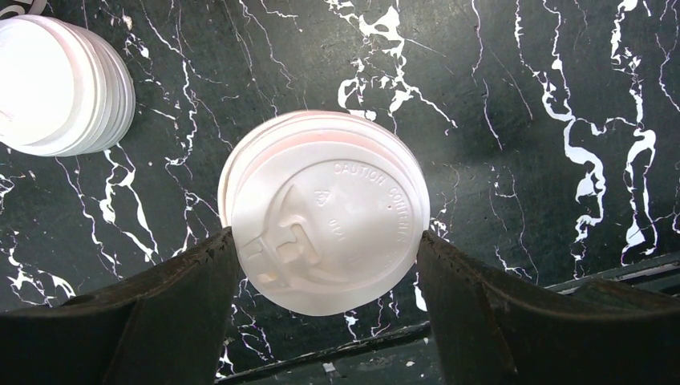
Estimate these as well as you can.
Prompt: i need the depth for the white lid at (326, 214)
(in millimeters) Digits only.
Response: 135

